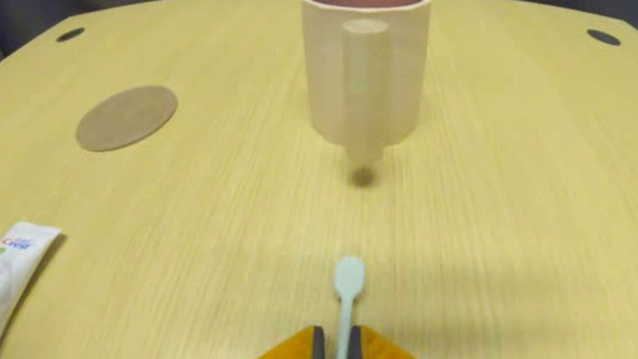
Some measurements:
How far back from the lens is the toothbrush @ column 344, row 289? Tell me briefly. The camera is 161 mm from the toothbrush @ column 344, row 289.
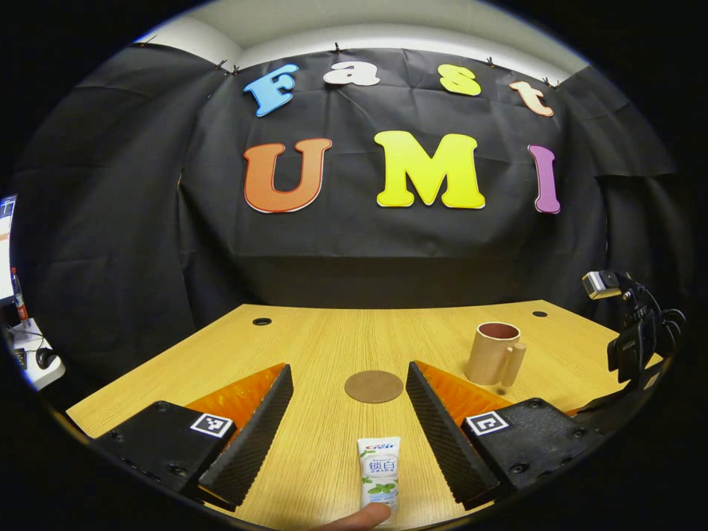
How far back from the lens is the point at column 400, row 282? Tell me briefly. The camera is 676 mm from the point at column 400, row 282.
